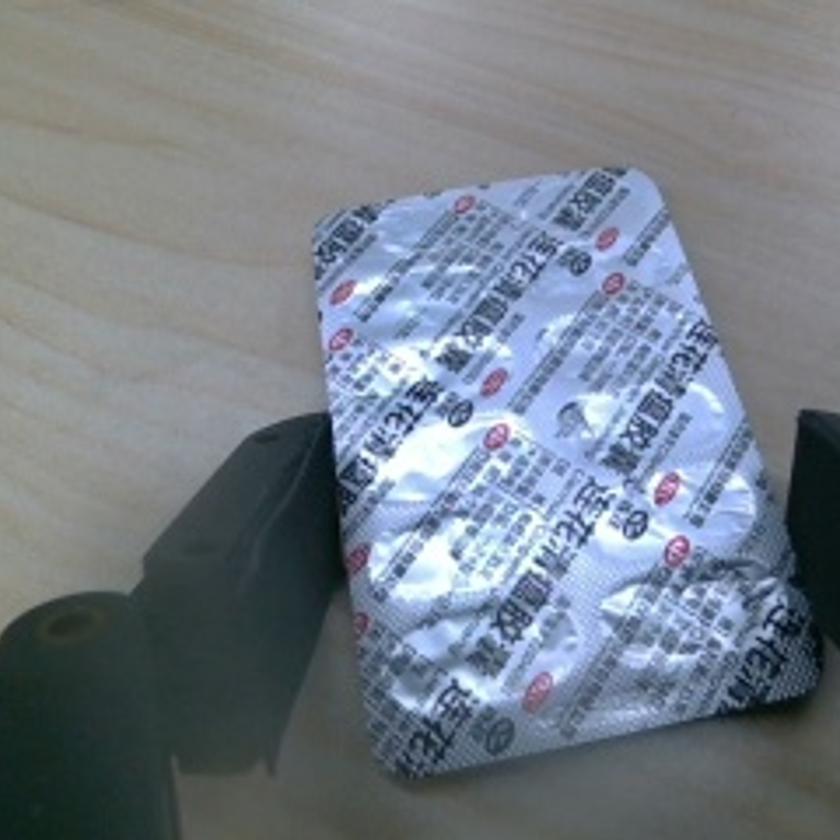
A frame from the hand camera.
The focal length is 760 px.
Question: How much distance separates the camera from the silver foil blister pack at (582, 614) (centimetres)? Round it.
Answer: 9

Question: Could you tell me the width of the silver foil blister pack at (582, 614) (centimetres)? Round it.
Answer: 5

